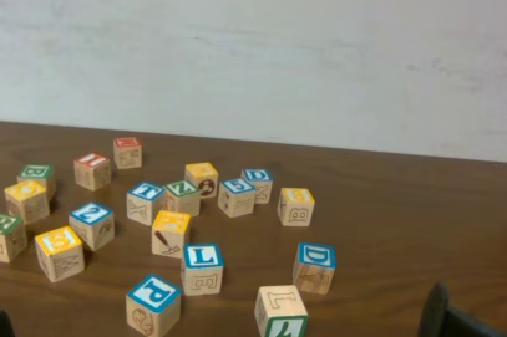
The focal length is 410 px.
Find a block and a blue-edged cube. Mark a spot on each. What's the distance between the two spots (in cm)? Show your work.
Block: at (156, 295), depth ≈ 28.6 cm
Blue-edged cube: at (202, 261), depth ≈ 32.3 cm
Offset across the image ≈ 3.6 cm
Depth offset = 32.3 - 28.6 = 3.7 cm
Distance = √(offset across the image² + depth offset²) = √(3.6² + 3.7²) = 5.2 cm
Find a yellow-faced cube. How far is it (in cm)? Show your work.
Position in the image: (59, 244)
Opposite edges: (53, 230), (68, 276)
Apparent size = √((68 - 53)² + (276 - 230)²) = 48 px
Physical size ≈ 4.1 cm
Distance from the camera = focal length × physical size / apparent size = 410 × 4.1 / 48 = 35.0 cm
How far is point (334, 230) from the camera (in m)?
0.436
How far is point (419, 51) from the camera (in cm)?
55.2
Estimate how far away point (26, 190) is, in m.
0.391
